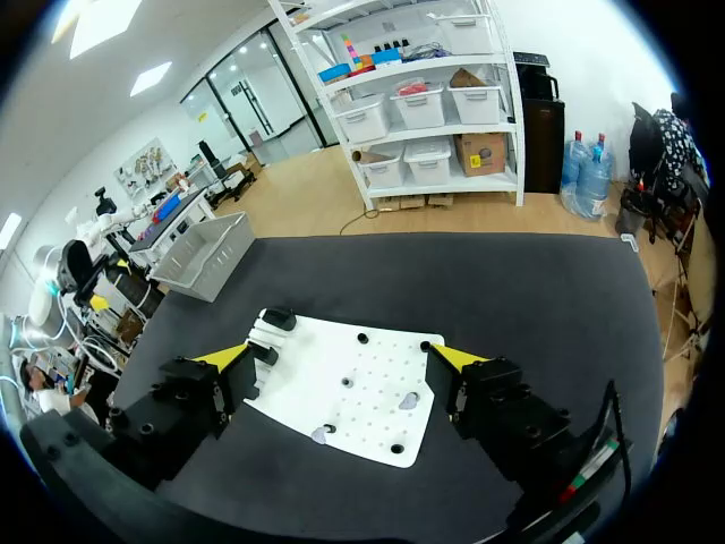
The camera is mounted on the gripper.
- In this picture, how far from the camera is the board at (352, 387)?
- Relative to the camera, the board at (352, 387) sits at a depth of 26 cm.
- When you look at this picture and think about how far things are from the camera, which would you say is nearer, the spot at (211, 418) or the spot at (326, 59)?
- Between the spot at (211, 418) and the spot at (326, 59), the one more in the foreground is the spot at (211, 418).
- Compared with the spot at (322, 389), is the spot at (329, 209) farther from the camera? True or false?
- True.
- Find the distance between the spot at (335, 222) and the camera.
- The spot at (335, 222) lies at roughly 192 cm from the camera.
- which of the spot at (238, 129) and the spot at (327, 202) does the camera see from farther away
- In terms of distance to the camera, between the spot at (238, 129) and the spot at (327, 202) the larger belongs to the spot at (238, 129).
